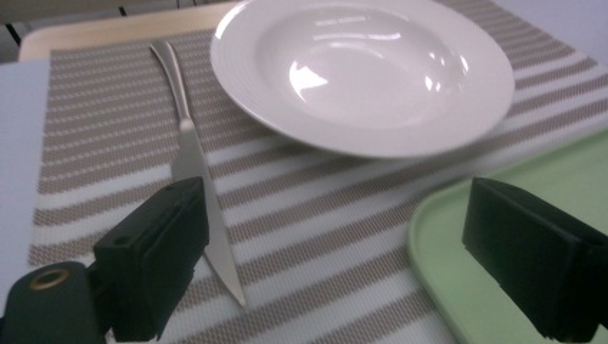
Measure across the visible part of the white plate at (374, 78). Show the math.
Real size ≈ 19.1 cm
Edge pixels: (218, 78), (512, 78)
Size in the image = 512 − 218 = 294 px
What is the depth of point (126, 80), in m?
0.24
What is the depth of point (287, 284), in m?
0.15
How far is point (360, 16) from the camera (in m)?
0.27
